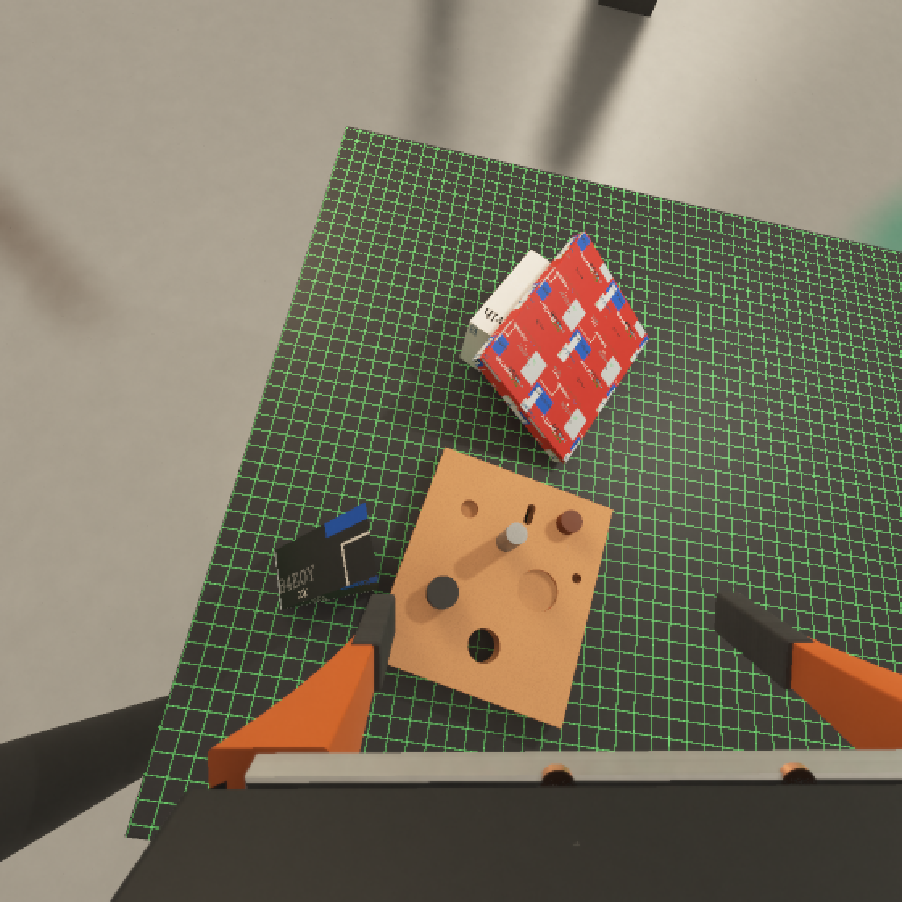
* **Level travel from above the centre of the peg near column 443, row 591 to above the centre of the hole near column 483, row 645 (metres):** 0.05
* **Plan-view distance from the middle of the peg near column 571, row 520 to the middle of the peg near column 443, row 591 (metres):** 0.12
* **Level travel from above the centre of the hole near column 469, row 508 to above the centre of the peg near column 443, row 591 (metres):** 0.07
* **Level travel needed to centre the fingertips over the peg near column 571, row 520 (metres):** 0.13
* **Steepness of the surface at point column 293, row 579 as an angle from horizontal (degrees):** 55
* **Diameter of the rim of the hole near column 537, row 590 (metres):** 0.03
